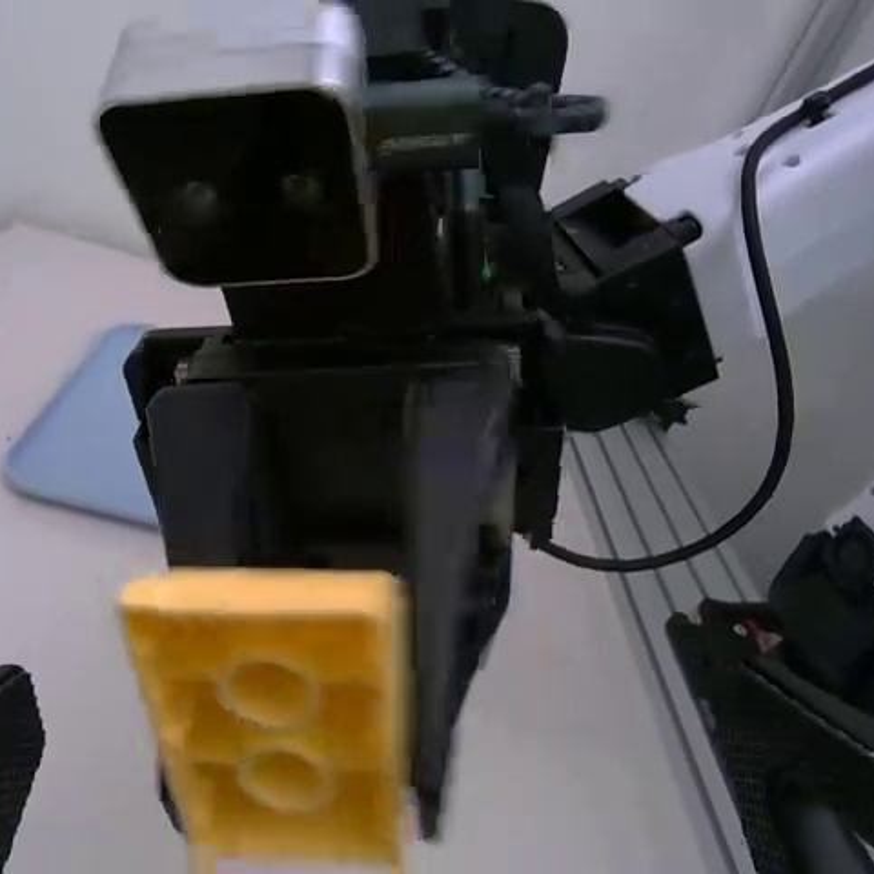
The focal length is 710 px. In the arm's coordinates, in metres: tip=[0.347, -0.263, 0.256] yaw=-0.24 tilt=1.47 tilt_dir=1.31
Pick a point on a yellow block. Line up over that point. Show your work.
Yellow block: at (272, 672)
Where the gripper would land: (381, 701)
Offset right in the picture ≈ -0.015 m
Offset up in the picture ≈ -0.003 m
Picture right, in the arm's axes = (cos(yaw), sin(yaw)) = (cos(-0.24), sin(-0.24)) = (0.971, -0.238)
Picture up, in the arm's axes = (-sin(yaw), cos(yaw)) = (0.238, 0.971)
Move = offset right * picture right + offset up * picture up = -0.015 * (0.971, -0.238) + (-0.003) * (0.238, 0.971) = (-0.015, 0.001) m
Goal = tip + move = (0.347, -0.263) + (-0.015, 0.001) = (0.332, -0.262) m
Distance to move = sqrt((-0.015)^2 + 0.001^2) = 0.015 m
Already lined up (within 0.02 m)? 0.015 < 0.02, so yes
